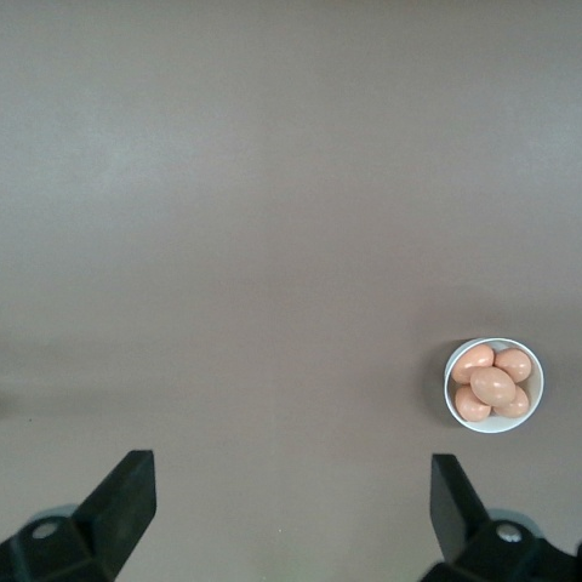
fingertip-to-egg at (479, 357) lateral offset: right by 7.6 in
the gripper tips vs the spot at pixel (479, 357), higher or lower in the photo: lower
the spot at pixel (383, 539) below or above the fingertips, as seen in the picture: below
